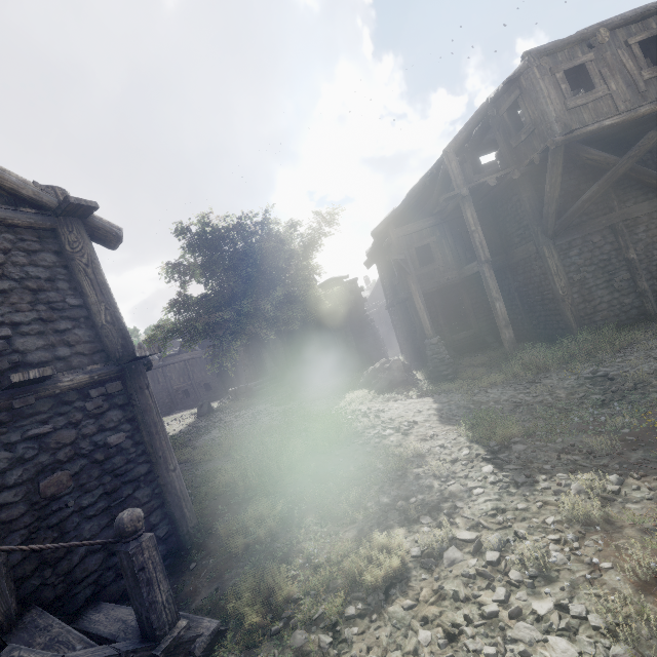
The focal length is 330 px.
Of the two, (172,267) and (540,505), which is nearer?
(540,505)

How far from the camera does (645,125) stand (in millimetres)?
11734

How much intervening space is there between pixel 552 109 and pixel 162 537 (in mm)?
15019

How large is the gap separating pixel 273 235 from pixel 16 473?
13.8 meters

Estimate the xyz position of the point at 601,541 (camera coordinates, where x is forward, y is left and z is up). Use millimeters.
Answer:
(3412, -2831, -2213)

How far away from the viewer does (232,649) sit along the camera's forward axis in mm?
3736

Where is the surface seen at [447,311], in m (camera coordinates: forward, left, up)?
(19.62, -7.08, 1.01)

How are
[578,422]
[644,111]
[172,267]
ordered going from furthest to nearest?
[172,267], [644,111], [578,422]

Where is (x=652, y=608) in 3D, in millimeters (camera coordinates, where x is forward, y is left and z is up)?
(2754, -2715, -2345)

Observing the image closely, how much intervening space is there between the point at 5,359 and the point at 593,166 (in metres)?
17.4

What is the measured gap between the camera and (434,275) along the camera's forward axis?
1501 cm

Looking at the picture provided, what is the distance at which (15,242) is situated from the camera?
538 cm

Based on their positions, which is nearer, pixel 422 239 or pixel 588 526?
pixel 588 526

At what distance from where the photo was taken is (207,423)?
16.2 m

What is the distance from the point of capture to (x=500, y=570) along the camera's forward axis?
11.8 ft

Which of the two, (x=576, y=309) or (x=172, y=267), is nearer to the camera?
(x=576, y=309)

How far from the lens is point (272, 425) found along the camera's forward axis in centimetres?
1173

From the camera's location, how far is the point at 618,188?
39.5ft

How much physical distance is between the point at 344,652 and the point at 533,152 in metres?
14.2

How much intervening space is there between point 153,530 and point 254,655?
3.15 metres

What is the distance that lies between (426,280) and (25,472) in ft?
46.5

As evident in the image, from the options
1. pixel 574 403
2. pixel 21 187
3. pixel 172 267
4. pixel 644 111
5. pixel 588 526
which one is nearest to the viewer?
pixel 588 526

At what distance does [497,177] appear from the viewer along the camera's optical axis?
1232 centimetres
